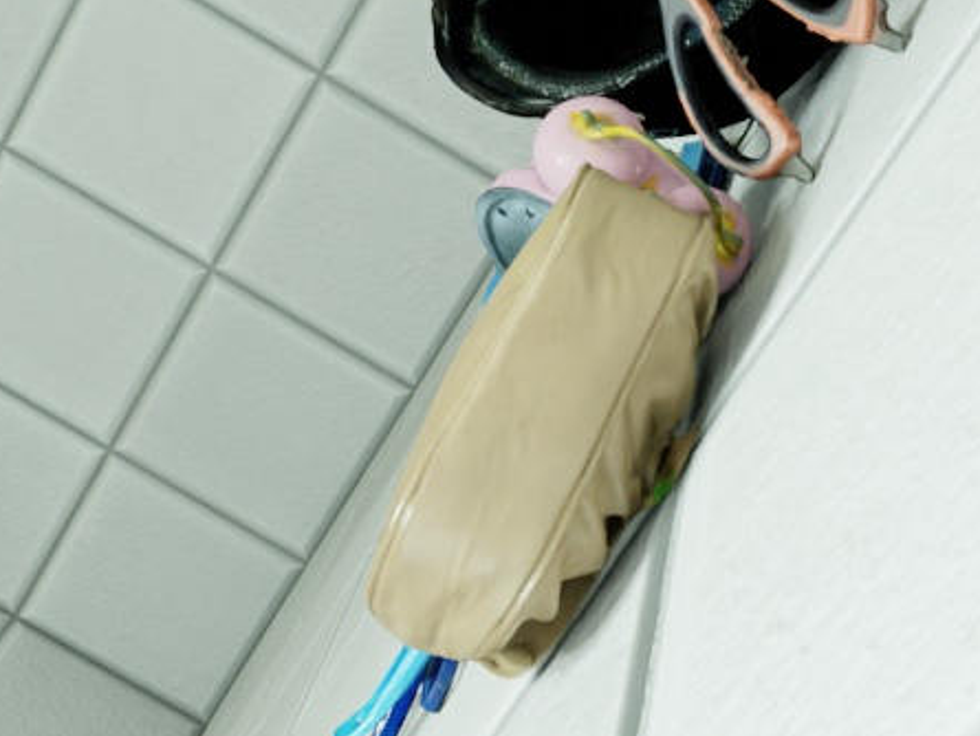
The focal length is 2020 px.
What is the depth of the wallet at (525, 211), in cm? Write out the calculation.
Opposite edges: (480, 244), (702, 149)
Real span ~ 13.4 cm
Span in the image = sqrt((702 - 480)**2 + (244 - 149)**2) = 241 px
Distance from the camera = focal length * real span / span in the image = 2020 * 13.4 / 241 = 112.3 cm
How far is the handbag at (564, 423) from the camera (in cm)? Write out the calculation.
Opposite edges: (656, 195), (444, 658)
Real span ~ 20.3 cm
Span in the image = sqrt((656 - 444)**2 + (658 - 195)**2) = 509 px
Distance from the camera = focal length * real span / span in the image = 2020 * 20.3 / 509 = 80.6 cm
